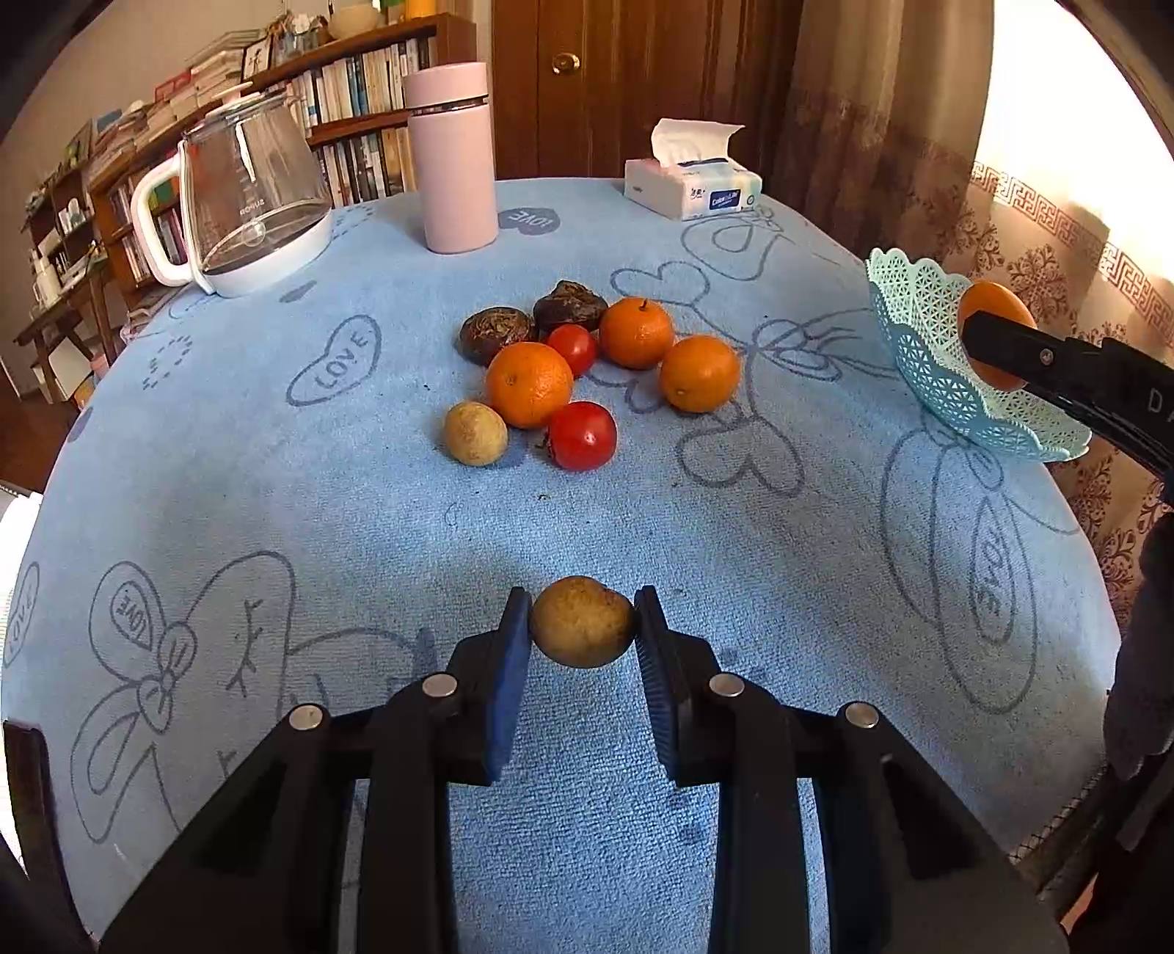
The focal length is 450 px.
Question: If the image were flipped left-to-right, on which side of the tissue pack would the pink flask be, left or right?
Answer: right

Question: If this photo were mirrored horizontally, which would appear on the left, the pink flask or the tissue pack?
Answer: the tissue pack

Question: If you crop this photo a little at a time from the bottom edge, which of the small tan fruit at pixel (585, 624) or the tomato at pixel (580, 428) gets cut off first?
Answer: the small tan fruit

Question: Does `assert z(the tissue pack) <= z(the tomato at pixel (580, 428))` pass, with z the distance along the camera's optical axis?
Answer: no

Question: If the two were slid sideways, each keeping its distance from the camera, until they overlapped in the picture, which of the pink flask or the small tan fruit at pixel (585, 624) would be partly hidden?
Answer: the pink flask

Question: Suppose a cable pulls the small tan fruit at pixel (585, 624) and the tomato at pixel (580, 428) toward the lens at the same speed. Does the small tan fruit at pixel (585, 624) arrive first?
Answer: yes

